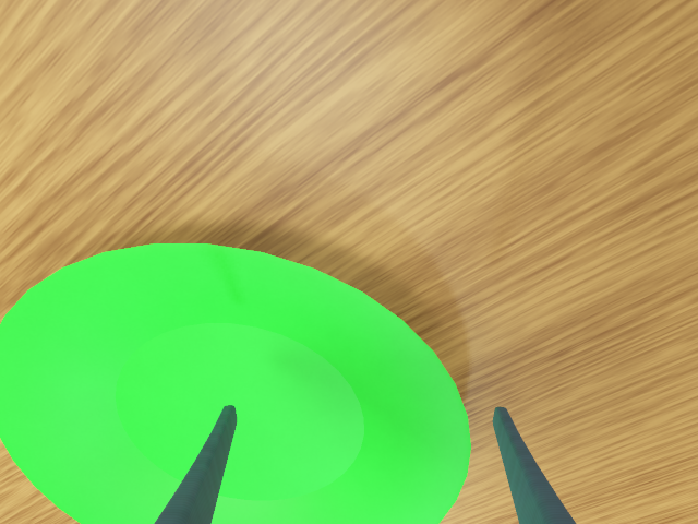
Query: Are you pointing at the plate seen at [208, 341] closely enough that the miss is under 2 cm?
[A] No
[B] Yes
Result: [A] No
Query: To center the gripper on pixel [87, 9], go left or right?
[A] right
[B] left
Result: [B] left
Query: How far is it, along the gripper's heading, from the fingertips to the plate seen at [208, 341]?
[A] 0.9 cm
[B] 2.9 cm
[C] 1.6 cm
[D] 0.5 cm
Result: [B] 2.9 cm
Query: Camera distance of pixel [354, 251]?
[A] 39.1 cm
[B] 23.4 cm
[C] 65.3 cm
[D] 14.0 cm
Result: [D] 14.0 cm
Query: How far is pixel [333, 85] from the end of the gripper fingers?
[A] 9.0 cm
[B] 18.7 cm
Result: [A] 9.0 cm
